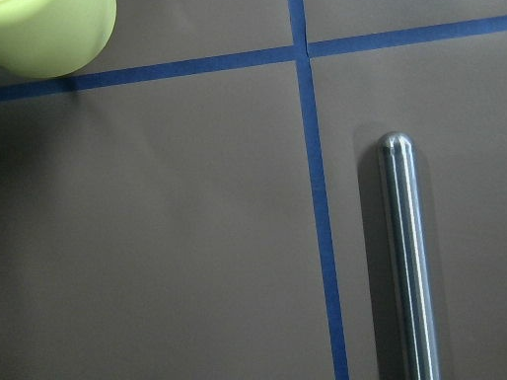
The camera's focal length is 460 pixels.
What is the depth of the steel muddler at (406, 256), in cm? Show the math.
Actual span ~ 1.8 cm
Opposite edges: (395, 258), (424, 255)
Apparent span = sqrt((424 - 395)**2 + (258 - 255)**2) = 29 px
Distance = focal length * actual span / apparent span = 460 * 1.8 / 29 = 28.6 cm
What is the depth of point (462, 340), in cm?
31.7
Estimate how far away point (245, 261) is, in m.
0.317
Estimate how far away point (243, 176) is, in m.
0.312
